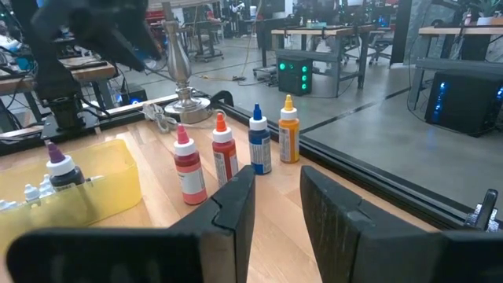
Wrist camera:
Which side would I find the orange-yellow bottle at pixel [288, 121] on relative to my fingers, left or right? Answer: right
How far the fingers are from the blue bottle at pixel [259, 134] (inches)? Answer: roughly 11.5 in
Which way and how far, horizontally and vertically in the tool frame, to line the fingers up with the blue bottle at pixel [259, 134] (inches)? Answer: 0.2 in to the right and 2.9 in down
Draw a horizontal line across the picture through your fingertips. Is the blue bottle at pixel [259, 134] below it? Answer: no
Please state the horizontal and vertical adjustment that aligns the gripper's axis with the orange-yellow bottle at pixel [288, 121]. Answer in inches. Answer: 2.1 in to the right and 2.5 in down
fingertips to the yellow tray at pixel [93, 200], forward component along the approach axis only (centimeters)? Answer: roughly 18.9 cm
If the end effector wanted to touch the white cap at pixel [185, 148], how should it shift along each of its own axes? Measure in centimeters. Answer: 9.6 cm to the left, 7.1 cm down and 21.4 cm forward
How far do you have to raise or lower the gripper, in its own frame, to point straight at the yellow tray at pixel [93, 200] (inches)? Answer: 5.3 in down
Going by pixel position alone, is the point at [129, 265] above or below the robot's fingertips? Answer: below
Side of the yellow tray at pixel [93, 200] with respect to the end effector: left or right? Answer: left
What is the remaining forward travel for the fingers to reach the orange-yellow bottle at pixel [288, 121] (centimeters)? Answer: roughly 31.5 cm
